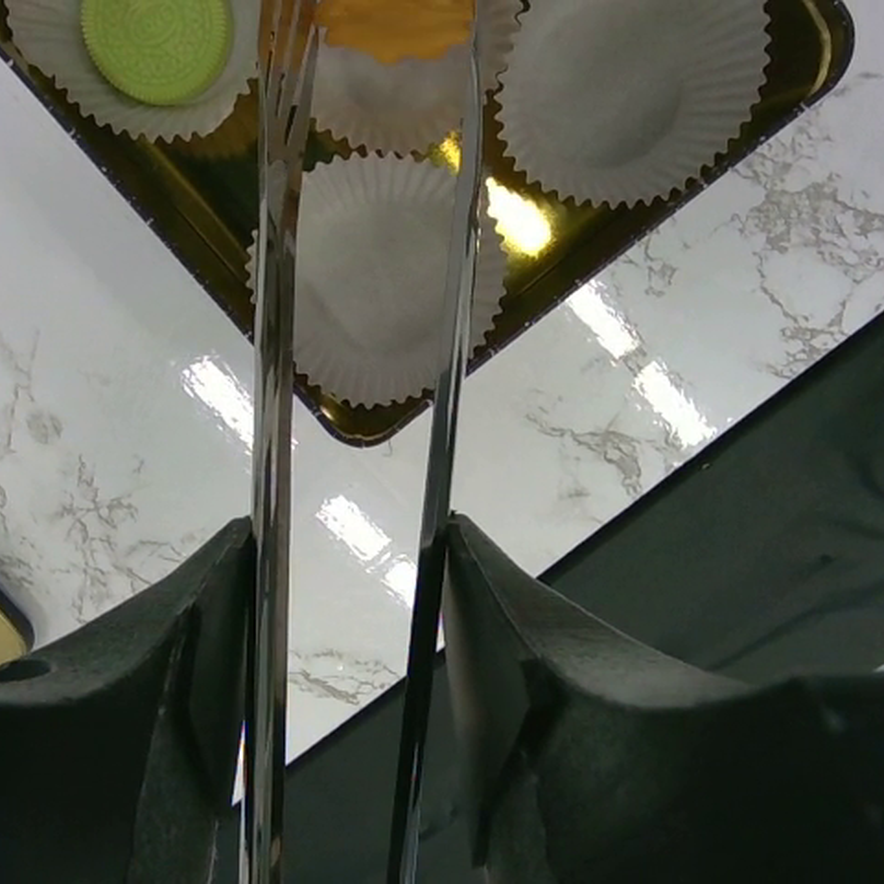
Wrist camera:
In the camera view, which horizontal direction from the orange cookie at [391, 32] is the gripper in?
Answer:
Left.
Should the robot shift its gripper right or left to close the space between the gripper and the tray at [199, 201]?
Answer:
Left.
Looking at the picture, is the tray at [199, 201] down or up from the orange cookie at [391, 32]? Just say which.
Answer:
Down.
